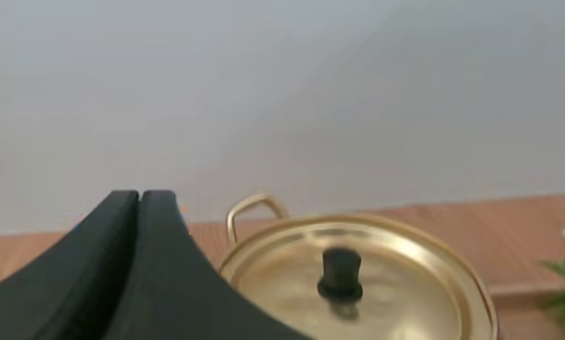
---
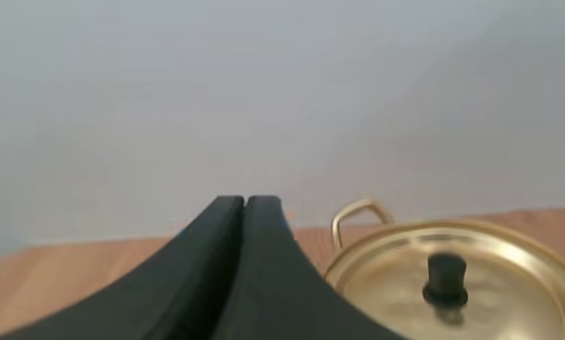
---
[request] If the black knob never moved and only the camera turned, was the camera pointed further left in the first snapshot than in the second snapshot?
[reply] no
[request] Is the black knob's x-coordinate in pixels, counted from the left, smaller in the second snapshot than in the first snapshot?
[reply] no
